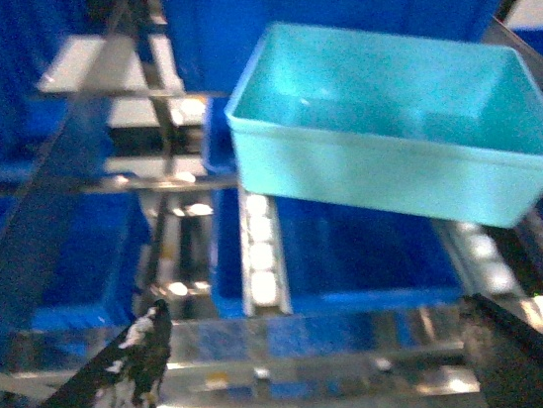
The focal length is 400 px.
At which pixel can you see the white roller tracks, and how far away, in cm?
[259,258], 39.5 cm

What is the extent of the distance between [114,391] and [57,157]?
1.375 feet

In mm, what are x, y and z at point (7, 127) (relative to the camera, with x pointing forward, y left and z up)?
(512, 331, 96)

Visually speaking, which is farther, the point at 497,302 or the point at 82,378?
the point at 497,302

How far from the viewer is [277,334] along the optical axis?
333 millimetres

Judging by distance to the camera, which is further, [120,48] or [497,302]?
[120,48]

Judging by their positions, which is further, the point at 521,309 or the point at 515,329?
the point at 521,309

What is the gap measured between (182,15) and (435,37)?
376mm

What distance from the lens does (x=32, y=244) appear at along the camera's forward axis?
14.56 inches

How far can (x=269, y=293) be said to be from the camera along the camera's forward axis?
36.6cm

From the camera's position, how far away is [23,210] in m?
0.360

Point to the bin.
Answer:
(393, 145)

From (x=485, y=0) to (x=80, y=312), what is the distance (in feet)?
2.512

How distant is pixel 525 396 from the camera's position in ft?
0.250

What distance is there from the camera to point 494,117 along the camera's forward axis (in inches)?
19.45

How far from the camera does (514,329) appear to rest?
0.263 ft

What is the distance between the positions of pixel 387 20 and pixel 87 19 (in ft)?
1.839

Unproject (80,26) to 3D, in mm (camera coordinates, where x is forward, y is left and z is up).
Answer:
(754, 350, 327)

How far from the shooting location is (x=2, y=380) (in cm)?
31.6
